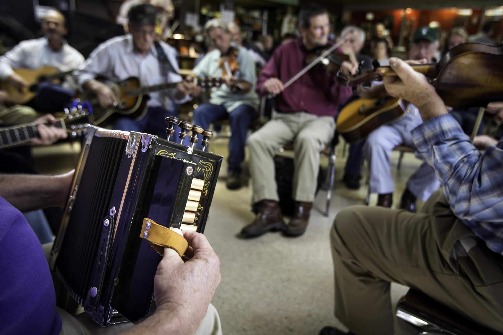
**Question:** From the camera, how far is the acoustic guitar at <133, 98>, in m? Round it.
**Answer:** 2.7

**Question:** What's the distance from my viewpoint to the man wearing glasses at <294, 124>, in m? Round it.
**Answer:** 2.6

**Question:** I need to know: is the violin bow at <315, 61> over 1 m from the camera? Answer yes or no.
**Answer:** yes

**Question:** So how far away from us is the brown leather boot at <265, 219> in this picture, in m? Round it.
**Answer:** 2.3

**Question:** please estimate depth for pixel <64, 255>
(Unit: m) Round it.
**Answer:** 1.3

